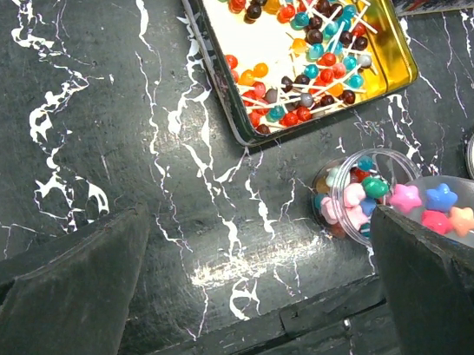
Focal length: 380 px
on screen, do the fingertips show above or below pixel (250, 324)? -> above
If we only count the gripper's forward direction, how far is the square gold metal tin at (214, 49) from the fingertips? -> 183 mm
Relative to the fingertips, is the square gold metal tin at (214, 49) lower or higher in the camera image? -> higher
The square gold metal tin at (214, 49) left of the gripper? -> yep
